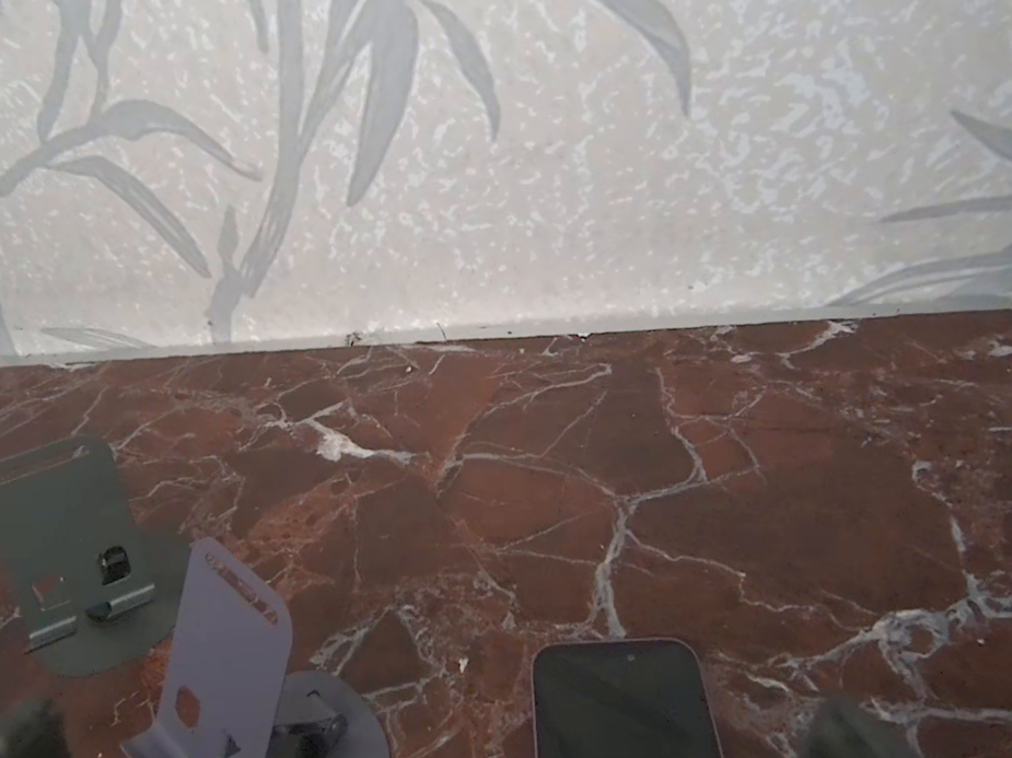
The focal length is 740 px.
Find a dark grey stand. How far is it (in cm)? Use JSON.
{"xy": [97, 571], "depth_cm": 35.0}
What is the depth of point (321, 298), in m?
0.590
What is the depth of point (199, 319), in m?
0.614
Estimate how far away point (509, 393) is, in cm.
48.4
